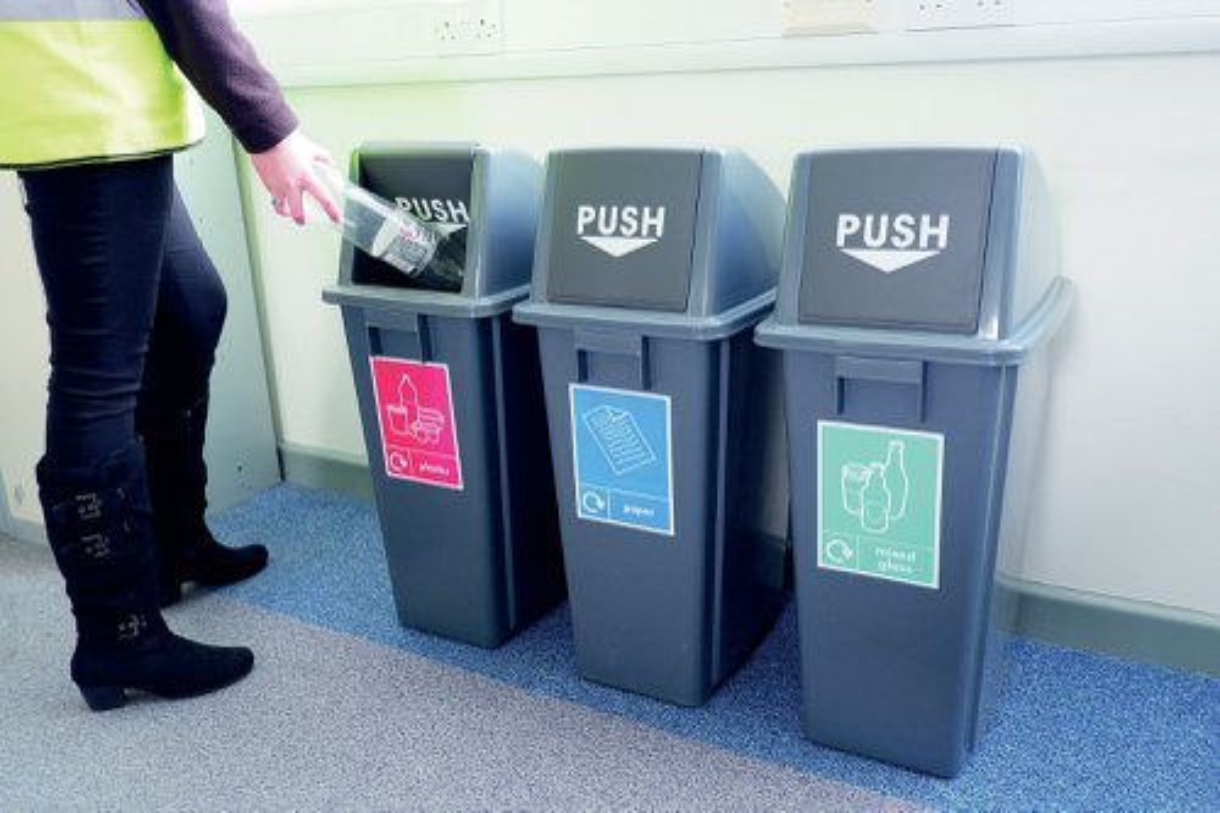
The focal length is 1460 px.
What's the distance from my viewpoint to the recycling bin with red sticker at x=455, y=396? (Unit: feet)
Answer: 6.7 ft
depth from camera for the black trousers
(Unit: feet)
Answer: 6.1 ft
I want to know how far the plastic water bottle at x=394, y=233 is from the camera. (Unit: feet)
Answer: 6.8 ft
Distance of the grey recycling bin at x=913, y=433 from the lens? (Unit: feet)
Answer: 5.7 ft
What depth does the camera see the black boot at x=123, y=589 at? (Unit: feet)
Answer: 6.5 ft
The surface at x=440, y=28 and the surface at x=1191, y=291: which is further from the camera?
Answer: the surface at x=440, y=28
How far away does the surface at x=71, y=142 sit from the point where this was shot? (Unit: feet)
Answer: 5.7 ft
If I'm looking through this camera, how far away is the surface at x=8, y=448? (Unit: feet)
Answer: 8.4 ft
